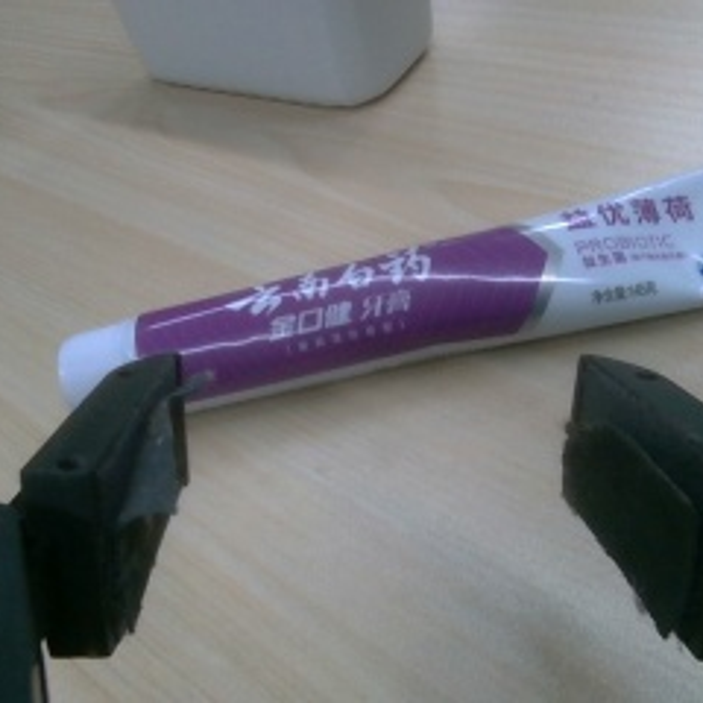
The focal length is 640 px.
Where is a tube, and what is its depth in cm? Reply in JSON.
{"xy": [432, 294], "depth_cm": 16.3}
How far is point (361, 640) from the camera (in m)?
0.14
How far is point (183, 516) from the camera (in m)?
0.17
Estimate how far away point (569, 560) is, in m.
0.14
